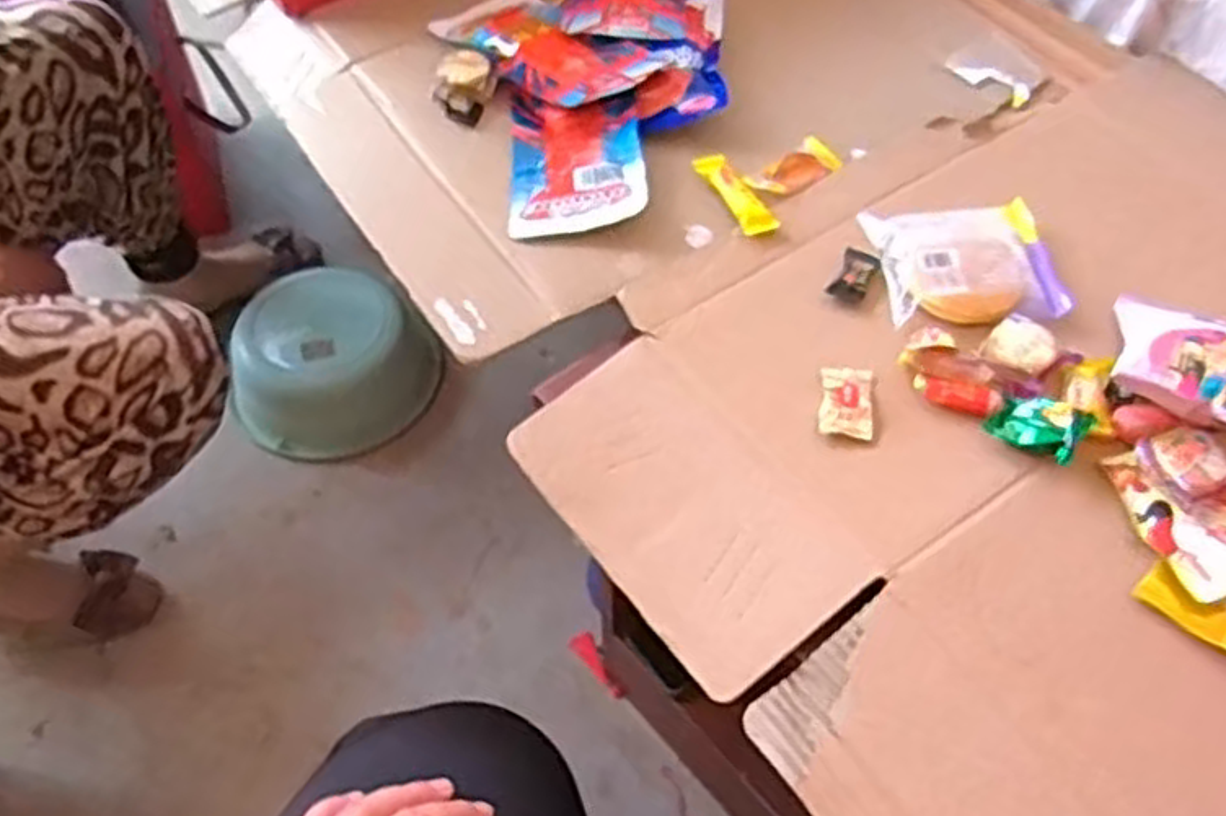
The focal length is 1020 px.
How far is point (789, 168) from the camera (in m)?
0.737
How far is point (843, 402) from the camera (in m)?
0.625
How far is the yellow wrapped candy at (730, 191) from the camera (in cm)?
72.6
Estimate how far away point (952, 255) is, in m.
0.665
